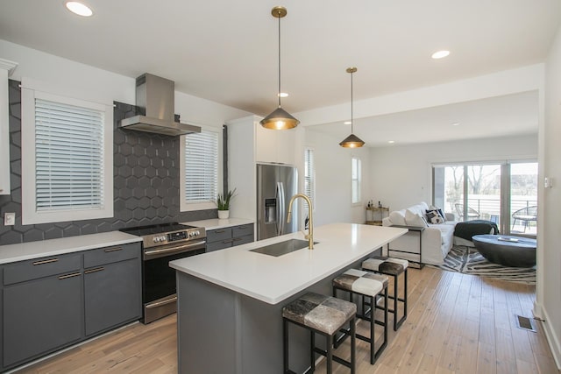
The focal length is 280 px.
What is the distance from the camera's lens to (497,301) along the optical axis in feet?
11.0

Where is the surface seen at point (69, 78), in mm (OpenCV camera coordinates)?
(-2112, -1089, 2797)

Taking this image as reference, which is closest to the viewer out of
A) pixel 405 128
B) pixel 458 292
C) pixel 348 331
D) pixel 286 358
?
pixel 286 358

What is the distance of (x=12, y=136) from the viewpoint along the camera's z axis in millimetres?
2463

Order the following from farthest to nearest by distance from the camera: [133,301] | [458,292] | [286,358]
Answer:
[458,292], [133,301], [286,358]

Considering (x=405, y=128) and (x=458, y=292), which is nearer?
(x=458, y=292)

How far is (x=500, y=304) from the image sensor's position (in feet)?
10.8

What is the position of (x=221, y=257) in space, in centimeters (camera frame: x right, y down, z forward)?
(-43, 51, 201)

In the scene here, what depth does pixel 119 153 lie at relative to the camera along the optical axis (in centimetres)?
314

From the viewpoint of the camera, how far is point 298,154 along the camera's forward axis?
4.81 meters

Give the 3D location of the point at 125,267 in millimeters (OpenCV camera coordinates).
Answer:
(-1483, 773, 2676)

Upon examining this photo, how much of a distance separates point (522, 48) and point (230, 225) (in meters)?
3.51

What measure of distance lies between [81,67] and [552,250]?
15.7ft

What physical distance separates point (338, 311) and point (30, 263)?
91.5 inches

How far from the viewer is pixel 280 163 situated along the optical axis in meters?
4.41

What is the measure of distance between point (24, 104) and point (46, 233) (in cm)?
120

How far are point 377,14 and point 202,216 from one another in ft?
10.4

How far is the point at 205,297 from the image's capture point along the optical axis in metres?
1.75

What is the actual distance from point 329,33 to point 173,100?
6.47 ft

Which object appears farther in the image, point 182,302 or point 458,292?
point 458,292

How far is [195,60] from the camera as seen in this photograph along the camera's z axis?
2812 millimetres

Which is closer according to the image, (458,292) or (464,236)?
(458,292)

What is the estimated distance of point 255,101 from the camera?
4.14 m
